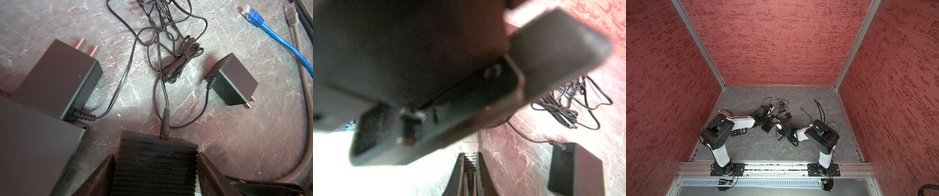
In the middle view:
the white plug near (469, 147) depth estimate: 3.6 inches
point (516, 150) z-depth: 4.8 inches
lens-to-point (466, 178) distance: 2.8 inches
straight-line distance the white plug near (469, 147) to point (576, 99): 7.7 inches
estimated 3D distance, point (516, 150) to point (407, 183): 4.2 inches
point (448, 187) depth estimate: 2.6 inches
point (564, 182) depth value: 4.3 inches
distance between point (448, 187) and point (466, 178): 0.4 inches
